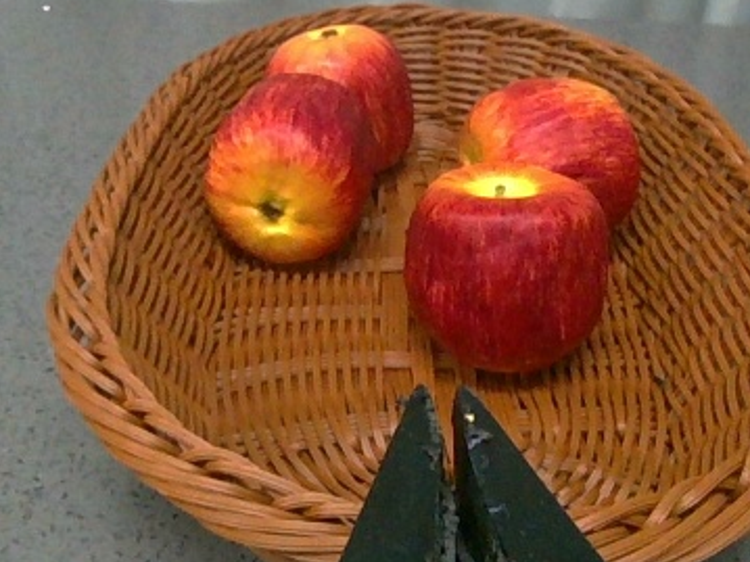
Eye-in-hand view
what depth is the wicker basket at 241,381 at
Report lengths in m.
About 0.283 meters.
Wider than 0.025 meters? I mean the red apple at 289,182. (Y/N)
Y
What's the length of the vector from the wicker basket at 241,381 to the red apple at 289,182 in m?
Around 0.074 meters.
